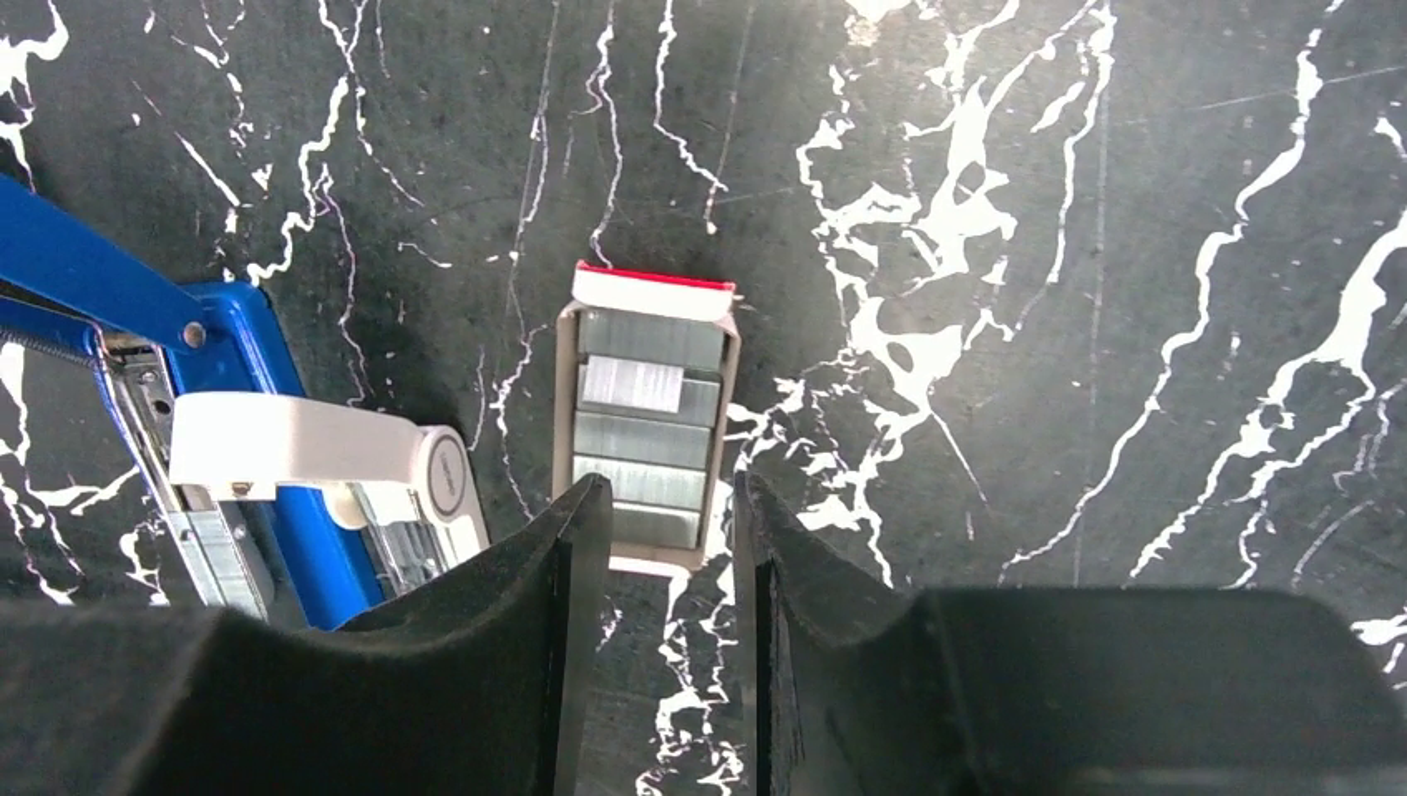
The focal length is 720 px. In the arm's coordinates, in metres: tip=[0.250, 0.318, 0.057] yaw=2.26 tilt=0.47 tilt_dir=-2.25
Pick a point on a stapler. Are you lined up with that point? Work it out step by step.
Stapler: pixel (319, 471)
Going straight down, the gripper lands at: (684, 421)
Offset right in the image ≈ -0.064 m
Offset up in the image ≈ 0.010 m, after correcting for the viewing angle (in raw pixels, the point is below the landing spot)
Image right, in the arm's axes = (cos(yaw), sin(yaw)) = (cos(2.26), sin(2.26)) = (-0.636, 0.772)
Image up, in the arm's axes = (-sin(yaw), cos(yaw)) = (-0.772, -0.636)
Move = offset right × image right + offset up × image up = -0.064 × (-0.636, 0.772) + 0.010 × (-0.772, -0.636) = (0.033, -0.056) m
Target = tip + move = (0.250, 0.318) + (0.033, -0.056) = (0.283, 0.262) m
Length of the move = √(0.033² + (-0.056)²) = 0.065 m
Lined up (within 0.02 m)? 0.065 ≥ 0.02, so no
